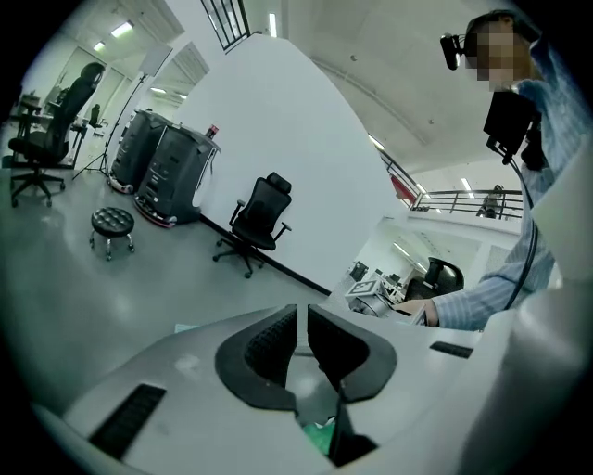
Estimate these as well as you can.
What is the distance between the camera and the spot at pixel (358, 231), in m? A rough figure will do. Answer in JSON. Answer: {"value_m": 2.07}
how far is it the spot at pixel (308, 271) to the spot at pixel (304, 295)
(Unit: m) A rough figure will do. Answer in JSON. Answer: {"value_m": 0.40}
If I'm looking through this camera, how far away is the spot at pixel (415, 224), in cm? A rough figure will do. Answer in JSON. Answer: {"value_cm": 321}
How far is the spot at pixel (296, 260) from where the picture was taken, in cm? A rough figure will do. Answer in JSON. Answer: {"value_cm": 208}
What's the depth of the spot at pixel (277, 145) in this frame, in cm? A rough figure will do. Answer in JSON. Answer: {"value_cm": 168}
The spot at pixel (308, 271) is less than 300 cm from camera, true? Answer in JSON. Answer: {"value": true}
